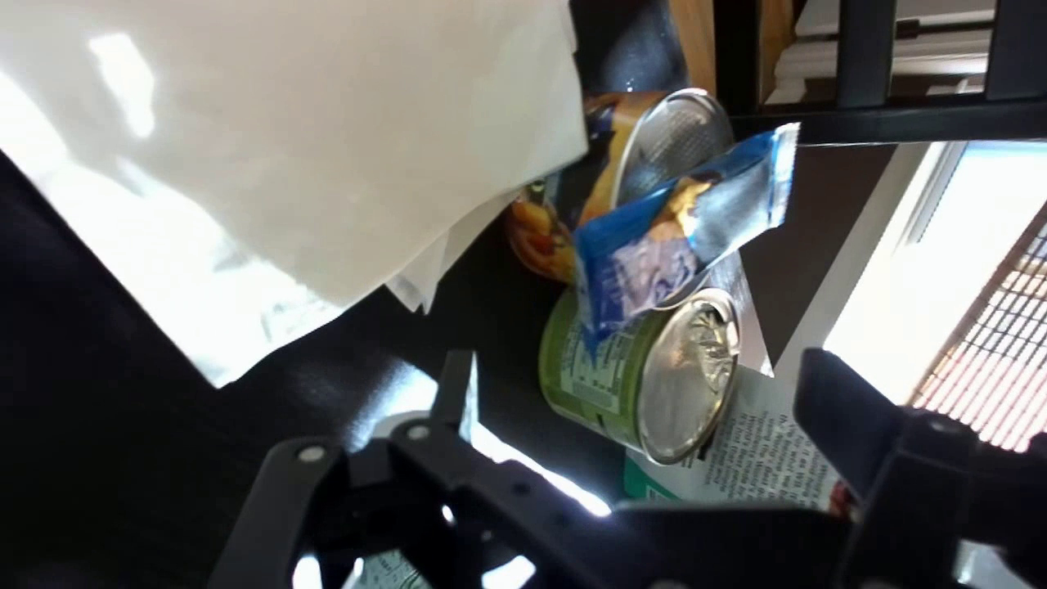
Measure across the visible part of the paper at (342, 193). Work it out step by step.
Actual span ≈ 14.5 cm
Edge pixels: (40, 193), (515, 193)
Apparent span = 515 - 40 = 475 px
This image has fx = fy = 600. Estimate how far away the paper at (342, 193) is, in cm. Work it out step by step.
Distance = focal length * actual span / apparent span = 600 * 14.5 / 475 = 18.3 cm
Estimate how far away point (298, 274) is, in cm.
18.8
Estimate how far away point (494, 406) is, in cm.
27.6
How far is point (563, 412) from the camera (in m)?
0.29
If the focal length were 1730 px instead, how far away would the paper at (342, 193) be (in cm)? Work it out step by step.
Distance = focal length * actual span / apparent span = 1730 * 14.5 / 475 = 52.8 cm
